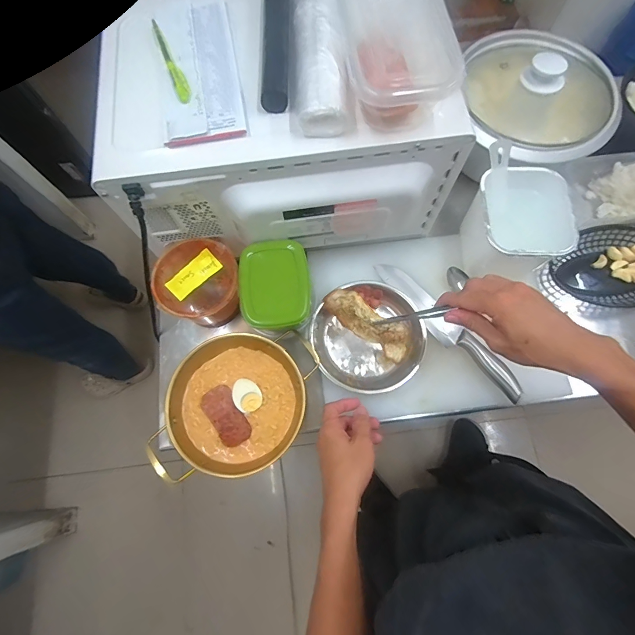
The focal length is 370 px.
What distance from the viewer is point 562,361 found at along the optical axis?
1.114 ft

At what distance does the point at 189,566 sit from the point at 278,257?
3.683 feet

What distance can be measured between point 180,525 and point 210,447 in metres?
0.867

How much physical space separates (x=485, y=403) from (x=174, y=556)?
3.631 ft

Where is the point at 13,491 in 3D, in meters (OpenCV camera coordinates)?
(-1.024, 0.586, 1.243)

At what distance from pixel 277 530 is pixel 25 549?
2.257 ft

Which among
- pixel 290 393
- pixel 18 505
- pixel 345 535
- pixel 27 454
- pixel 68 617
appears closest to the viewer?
pixel 345 535

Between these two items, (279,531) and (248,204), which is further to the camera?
(279,531)

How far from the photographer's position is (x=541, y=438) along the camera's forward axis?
1204 millimetres

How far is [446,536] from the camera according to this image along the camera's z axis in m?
0.376

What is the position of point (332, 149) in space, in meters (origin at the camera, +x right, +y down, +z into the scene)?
(0.016, -0.182, 0.399)

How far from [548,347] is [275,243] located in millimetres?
336

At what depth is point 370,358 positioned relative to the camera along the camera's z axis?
544 millimetres

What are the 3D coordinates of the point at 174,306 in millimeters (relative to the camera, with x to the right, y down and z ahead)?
(-192, -14, 498)

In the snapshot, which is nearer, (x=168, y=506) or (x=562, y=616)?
(x=562, y=616)

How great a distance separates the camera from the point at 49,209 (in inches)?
48.34

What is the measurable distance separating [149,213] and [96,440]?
3.480 feet

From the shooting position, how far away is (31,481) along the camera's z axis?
4.265 feet

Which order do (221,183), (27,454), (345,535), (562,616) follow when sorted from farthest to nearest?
1. (27,454)
2. (221,183)
3. (345,535)
4. (562,616)

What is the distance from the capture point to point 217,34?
43.9cm

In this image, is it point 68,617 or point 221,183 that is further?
point 68,617

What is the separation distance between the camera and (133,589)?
110.1cm

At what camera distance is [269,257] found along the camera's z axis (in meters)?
0.476
